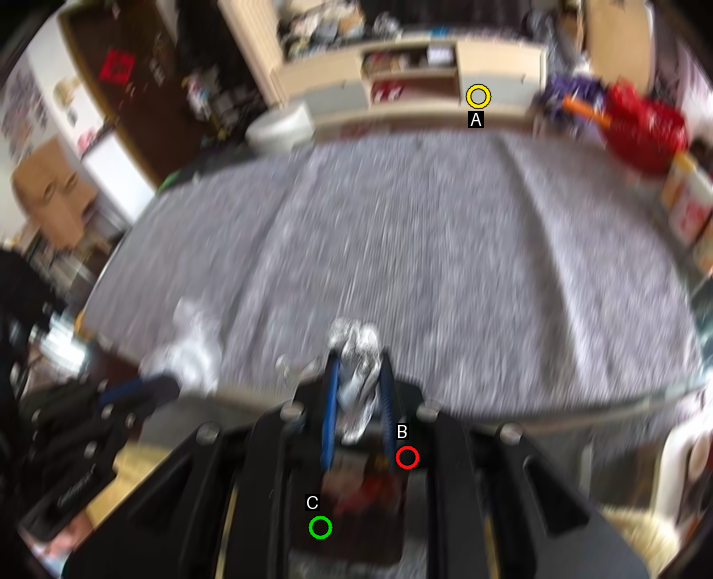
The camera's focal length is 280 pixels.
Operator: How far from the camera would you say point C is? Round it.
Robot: roughly 0.38 metres
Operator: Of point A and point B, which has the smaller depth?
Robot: point B
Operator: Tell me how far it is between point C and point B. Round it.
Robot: roughly 0.51 metres
